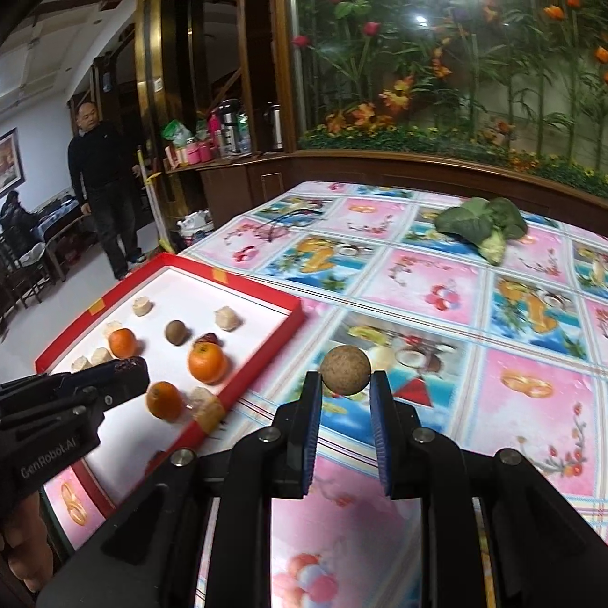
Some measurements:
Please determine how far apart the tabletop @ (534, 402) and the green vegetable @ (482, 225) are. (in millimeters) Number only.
249
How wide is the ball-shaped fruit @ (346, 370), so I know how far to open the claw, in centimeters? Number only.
2.1
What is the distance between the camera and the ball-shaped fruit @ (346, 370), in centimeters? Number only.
11.4
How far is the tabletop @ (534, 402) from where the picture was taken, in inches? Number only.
7.5
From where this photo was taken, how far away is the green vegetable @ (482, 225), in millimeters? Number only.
347
